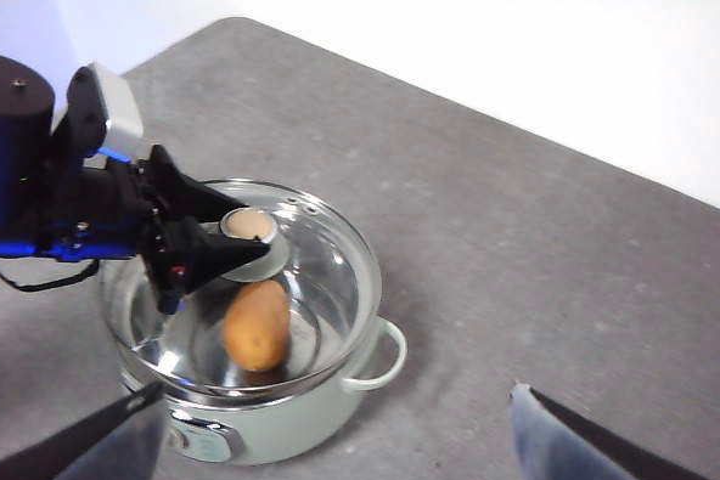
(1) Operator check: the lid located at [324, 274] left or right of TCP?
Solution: Left.
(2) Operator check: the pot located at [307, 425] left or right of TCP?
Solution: Left.
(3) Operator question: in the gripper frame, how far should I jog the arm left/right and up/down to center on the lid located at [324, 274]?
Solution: Left by 1.5cm, down by 10.9cm.
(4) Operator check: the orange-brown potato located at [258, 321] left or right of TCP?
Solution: Left.
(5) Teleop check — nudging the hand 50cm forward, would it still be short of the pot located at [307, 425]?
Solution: Nope.
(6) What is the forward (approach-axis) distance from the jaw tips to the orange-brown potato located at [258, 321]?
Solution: About 34.0cm.
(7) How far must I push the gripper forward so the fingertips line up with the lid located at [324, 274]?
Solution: About 39.5cm.
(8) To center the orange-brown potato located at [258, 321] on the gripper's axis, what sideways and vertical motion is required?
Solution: Left by 7.4cm, down by 13.5cm.
